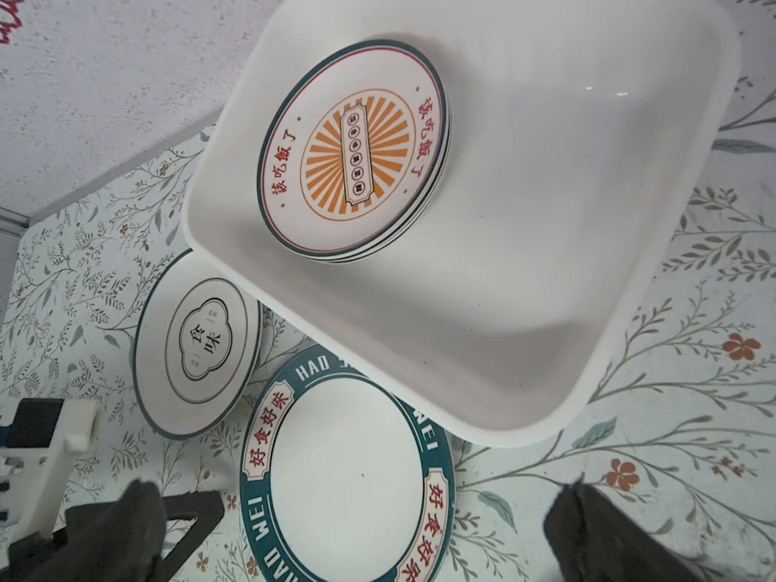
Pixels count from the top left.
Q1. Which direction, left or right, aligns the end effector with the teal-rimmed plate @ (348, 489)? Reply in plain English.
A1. To line up with the teal-rimmed plate @ (348, 489), the gripper must shift left.

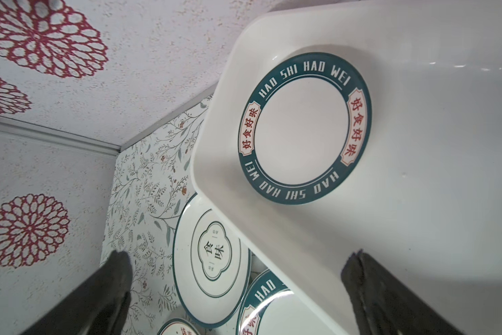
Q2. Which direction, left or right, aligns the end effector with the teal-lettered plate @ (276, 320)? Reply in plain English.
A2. To line up with the teal-lettered plate @ (276, 320), the gripper must shift right.

